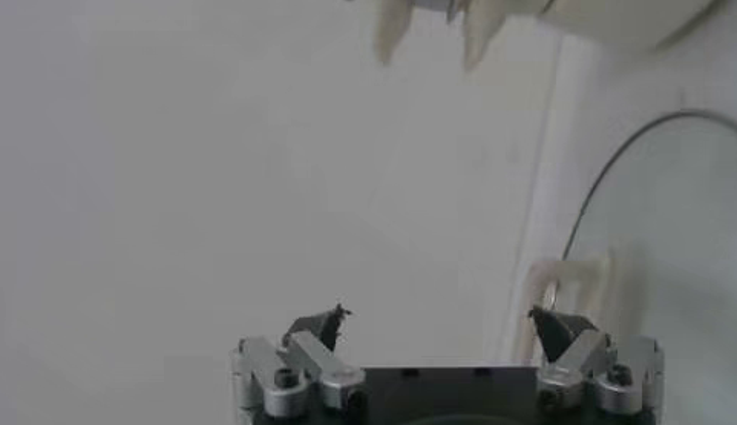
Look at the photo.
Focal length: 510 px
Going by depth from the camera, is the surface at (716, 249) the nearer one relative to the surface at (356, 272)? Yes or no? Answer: yes
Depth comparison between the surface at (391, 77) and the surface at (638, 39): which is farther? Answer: surface at (391, 77)
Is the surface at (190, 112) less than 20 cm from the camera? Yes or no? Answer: no
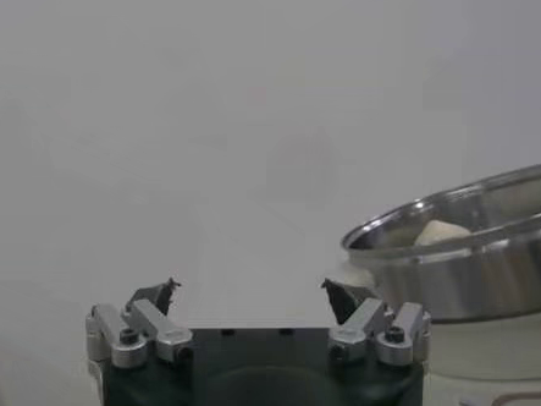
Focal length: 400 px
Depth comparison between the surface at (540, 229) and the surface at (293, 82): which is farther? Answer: surface at (293, 82)
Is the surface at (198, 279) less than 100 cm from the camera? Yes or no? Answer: yes
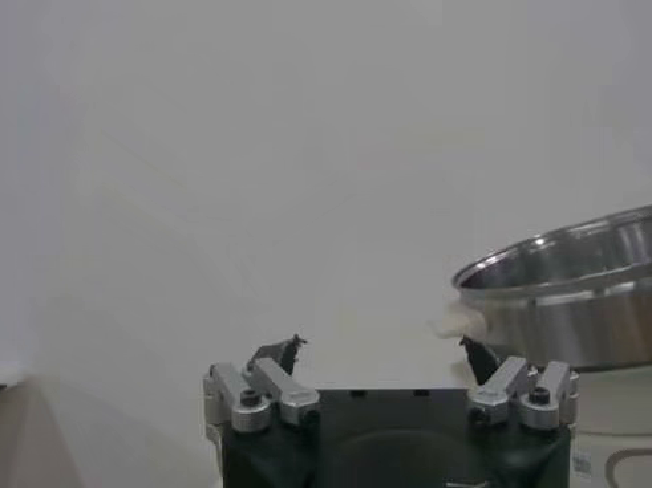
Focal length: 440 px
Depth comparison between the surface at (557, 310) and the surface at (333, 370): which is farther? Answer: surface at (333, 370)
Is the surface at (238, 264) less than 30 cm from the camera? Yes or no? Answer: no
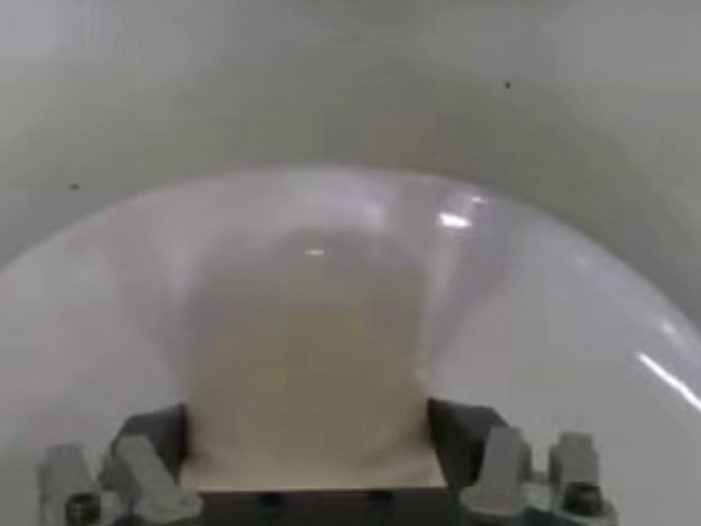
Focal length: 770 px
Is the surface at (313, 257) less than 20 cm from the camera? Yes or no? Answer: no
